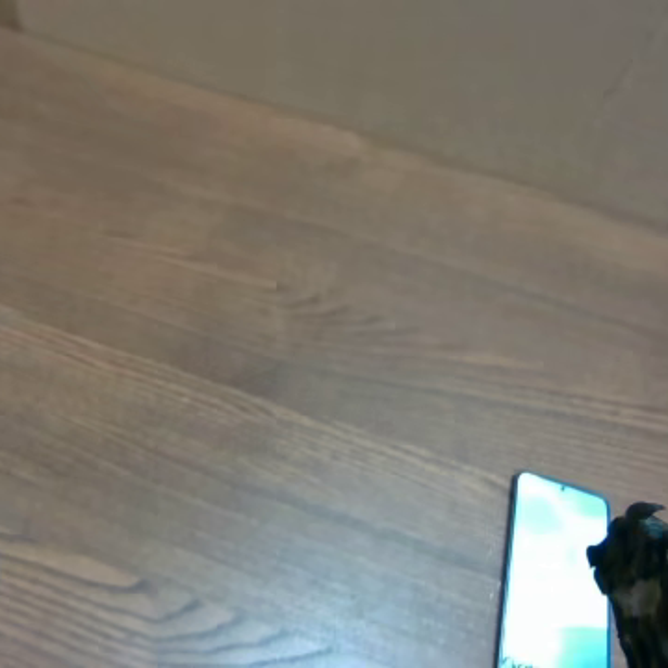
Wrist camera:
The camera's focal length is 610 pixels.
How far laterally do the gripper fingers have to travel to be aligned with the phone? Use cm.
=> right by 19.8
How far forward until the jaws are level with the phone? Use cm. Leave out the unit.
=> 22.2
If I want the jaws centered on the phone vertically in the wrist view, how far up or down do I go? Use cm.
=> down by 29.9
